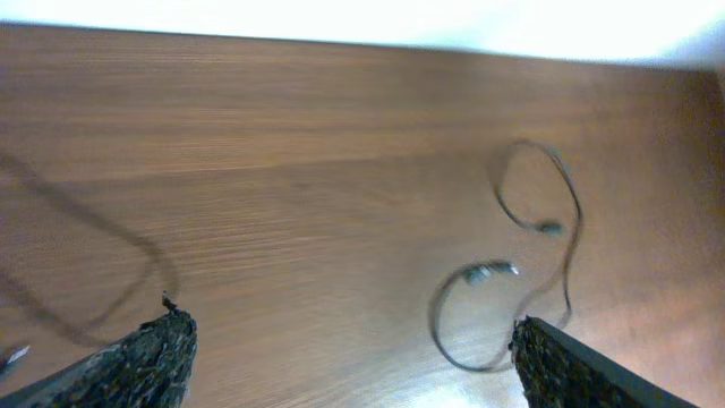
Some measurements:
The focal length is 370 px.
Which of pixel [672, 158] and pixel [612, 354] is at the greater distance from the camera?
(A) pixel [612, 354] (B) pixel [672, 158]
(B) pixel [672, 158]
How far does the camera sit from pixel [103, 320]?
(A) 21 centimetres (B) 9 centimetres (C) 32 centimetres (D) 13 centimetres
(C) 32 centimetres
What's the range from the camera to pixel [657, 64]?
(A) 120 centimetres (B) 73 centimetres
(B) 73 centimetres
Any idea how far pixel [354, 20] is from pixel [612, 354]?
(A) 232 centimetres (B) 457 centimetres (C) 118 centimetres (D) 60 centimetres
(D) 60 centimetres
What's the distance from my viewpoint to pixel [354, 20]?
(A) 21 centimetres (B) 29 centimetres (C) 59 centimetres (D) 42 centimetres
(D) 42 centimetres
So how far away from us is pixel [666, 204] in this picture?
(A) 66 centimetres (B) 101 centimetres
(A) 66 centimetres
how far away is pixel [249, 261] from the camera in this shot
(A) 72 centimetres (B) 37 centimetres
(B) 37 centimetres
